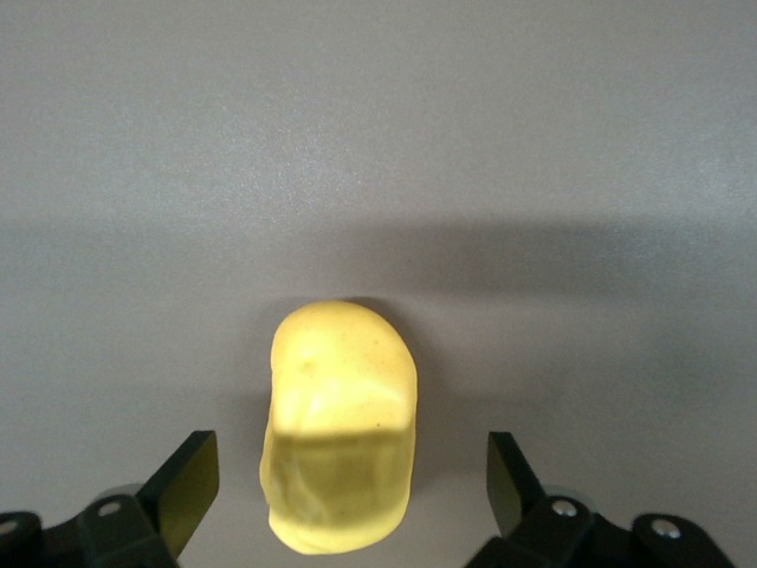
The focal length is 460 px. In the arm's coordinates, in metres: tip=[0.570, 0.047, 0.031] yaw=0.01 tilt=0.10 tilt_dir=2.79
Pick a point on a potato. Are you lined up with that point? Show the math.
Potato: pixel (341, 439)
Spot straight below the gripper: (353, 462)
Error right in the image: about -0.001 m
Error up in the image: about 0.015 m
Image right, in the arm's axes = (cos(yaw), sin(yaw)) = (cos(0.01), sin(0.01)) = (1.000, 0.010)
Image up, in the arm's axes = (-sin(yaw), cos(yaw)) = (-0.010, 1.000)
Move = error right * image right + error up * image up = -0.001 * (1.000, 0.010) + 0.015 * (-0.010, 1.000) = (-0.001, 0.015) m
New position = tip + move = (0.570, 0.047) + (-0.001, 0.015) = (0.569, 0.062) m
Length of the move = sqrt((-0.001)^2 + 0.015^2) = 0.015 m
Lined up (within 0.02 m)? 0.015 < 0.02, so yes
